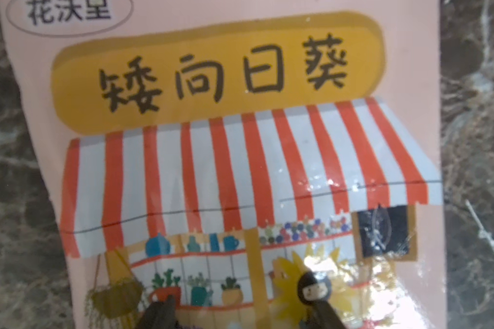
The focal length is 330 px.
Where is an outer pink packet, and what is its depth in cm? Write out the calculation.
Position in the image: (191, 213)
Edges: (44, 179), (438, 170)
Size in the image = sqrt((438 - 44)**2 + (179 - 170)**2) = 394 px
Real size ~ 11.4 cm
Depth = focal length * real size / size in the image = 330 * 11.4 / 394 = 9.5 cm
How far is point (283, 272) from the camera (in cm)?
9.4
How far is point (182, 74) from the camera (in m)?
0.09
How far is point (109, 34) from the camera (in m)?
0.09
